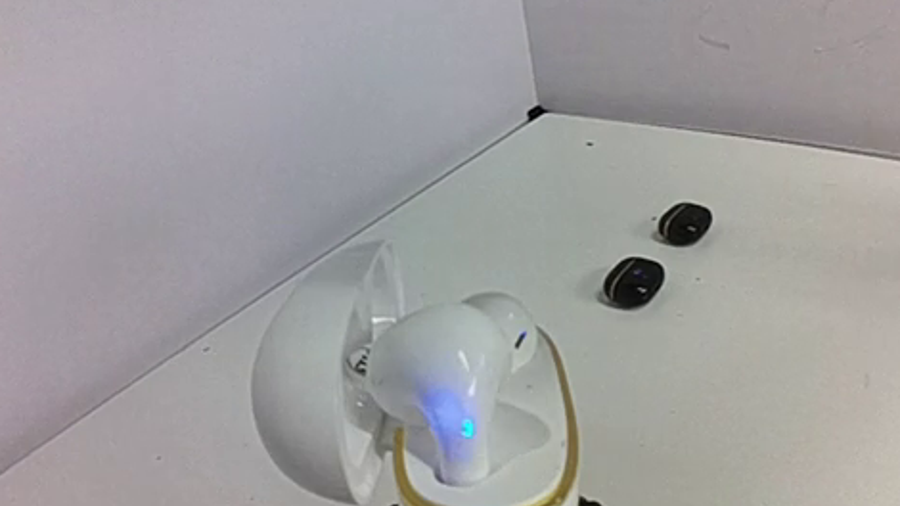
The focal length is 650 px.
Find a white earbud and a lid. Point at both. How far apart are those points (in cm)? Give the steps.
White earbud: pixel (441, 363), depth: about 6.9 cm
Lid: pixel (316, 420), depth: about 6.7 cm
Offset in the image plane: about 1.5 cm
Depth offset = 6.9 - 6.7 = 0.2 cm
Total distance = sqrt(offset in the image plane^2 + depth offset^2) = sqrt(1.5^2 + 0.2^2) = 1.5 cm
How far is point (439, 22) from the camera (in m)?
0.823
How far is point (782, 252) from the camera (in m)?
0.565
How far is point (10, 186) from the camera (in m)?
0.453
